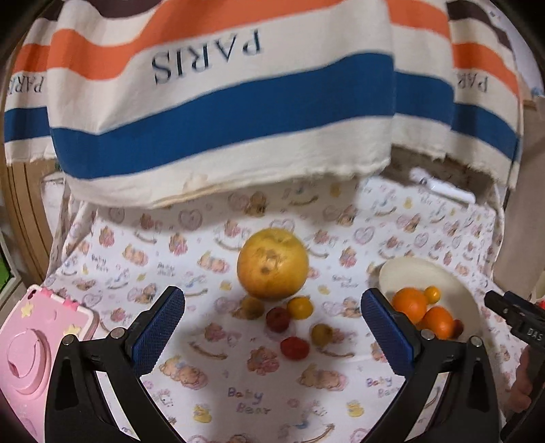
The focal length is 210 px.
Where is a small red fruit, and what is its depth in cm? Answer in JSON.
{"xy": [294, 348], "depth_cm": 17.3}
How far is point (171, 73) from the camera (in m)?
0.158
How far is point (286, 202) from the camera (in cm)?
27.8
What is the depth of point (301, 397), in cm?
13.8
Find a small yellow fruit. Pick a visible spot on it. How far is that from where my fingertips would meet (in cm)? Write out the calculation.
Where the fingertips would meet: at (271, 281), depth ~ 13.1 cm
Small yellow fruit: at (299, 306), depth ~ 21.5 cm
Forward = object depth - fingertip depth = 21.5 - 13.1 = 8.4 cm
Right of the fingertips ~ 3.1 cm
Down from the fingertips ~ 5.2 cm
Distance = sqrt(forward**2 + right**2 + down**2) = sqrt(8.4**2 + 3.1**2 + 5.2**2) = 10.4 cm
